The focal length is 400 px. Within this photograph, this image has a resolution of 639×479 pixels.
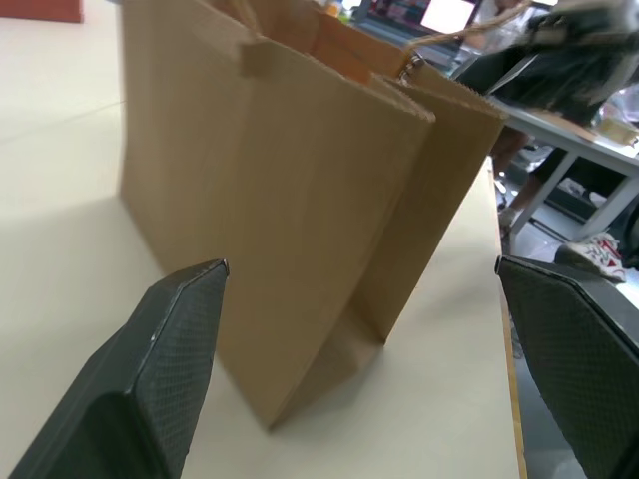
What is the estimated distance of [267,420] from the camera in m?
0.188

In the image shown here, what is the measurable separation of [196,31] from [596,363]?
16.7cm

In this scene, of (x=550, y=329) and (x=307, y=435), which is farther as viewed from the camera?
(x=307, y=435)

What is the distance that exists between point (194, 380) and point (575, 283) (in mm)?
73

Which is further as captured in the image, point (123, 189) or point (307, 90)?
point (123, 189)

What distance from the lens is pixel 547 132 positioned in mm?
948

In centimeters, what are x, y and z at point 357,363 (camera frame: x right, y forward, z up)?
(2.6, 23.5, -7.3)

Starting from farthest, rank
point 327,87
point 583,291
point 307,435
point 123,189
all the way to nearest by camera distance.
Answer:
point 123,189 > point 307,435 > point 327,87 > point 583,291

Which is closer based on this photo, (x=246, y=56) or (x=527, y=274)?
(x=527, y=274)

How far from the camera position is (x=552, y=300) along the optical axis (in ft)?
0.251

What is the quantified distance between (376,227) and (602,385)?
0.223ft

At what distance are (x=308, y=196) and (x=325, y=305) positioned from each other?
4.0cm

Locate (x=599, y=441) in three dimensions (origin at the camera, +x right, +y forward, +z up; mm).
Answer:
(48, 64, -33)

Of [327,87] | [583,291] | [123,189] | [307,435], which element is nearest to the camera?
[583,291]

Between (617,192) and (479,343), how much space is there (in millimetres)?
1007

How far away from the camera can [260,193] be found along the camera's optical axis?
0.491 ft

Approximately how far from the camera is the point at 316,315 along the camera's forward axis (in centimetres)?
14.7

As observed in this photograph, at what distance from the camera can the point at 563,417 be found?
72 millimetres

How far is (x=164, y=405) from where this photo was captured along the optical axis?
0.061 metres

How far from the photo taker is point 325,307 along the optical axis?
0.142 metres

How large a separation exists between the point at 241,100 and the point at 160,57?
6.7 centimetres

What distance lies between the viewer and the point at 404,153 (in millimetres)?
104

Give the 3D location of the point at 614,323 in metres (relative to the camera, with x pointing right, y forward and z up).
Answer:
(0.049, 0.062, -0.013)
